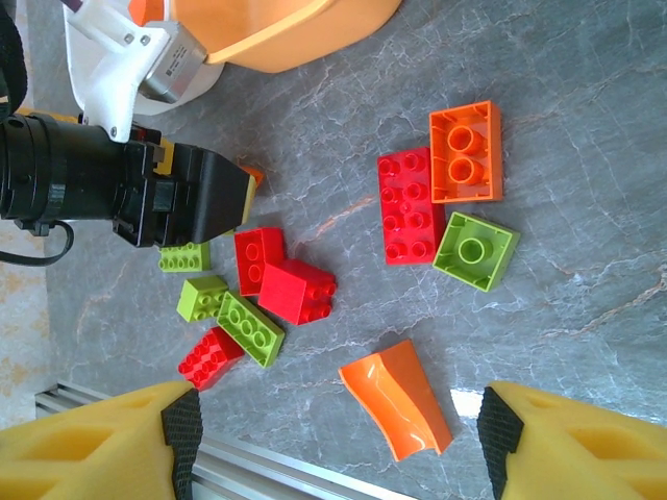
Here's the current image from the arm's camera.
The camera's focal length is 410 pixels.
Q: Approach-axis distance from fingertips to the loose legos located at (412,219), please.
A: roughly 14.0 centimeters
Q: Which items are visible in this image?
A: The image shows red, green and orange toy building blocks on a grey marbled surface, a black robotic gripper, yellow and black gripper fingers, and parts of an orange container and a white container.
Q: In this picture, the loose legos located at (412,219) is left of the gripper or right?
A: right
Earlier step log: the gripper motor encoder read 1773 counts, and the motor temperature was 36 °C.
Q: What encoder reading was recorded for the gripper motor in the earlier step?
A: The recorded encoder reading was 1773 counts.
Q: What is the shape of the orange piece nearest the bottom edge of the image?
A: It is a block-like piece with a curved, slide-like channel running along its length.
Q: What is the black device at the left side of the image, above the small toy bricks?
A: A robotic gripper
